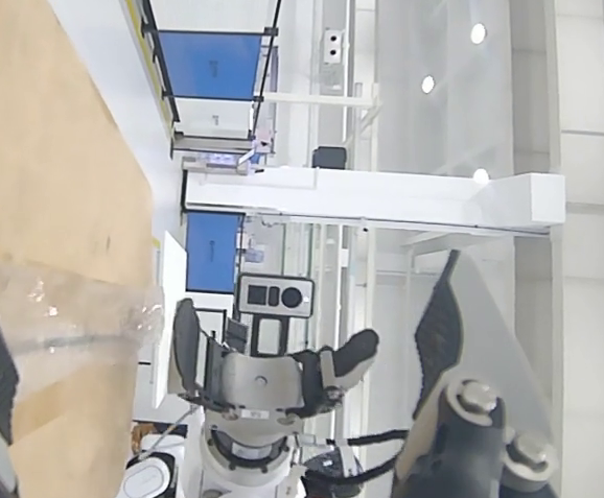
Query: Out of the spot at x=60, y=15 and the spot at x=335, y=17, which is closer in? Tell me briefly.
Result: Closer: the spot at x=60, y=15
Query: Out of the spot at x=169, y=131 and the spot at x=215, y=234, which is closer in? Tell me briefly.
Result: Closer: the spot at x=169, y=131
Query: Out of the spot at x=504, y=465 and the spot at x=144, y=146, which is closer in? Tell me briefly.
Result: Closer: the spot at x=504, y=465
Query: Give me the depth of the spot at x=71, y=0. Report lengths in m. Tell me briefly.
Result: 2.33 meters.
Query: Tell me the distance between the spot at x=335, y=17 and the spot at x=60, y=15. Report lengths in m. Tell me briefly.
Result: My estimate is 4.72 meters.
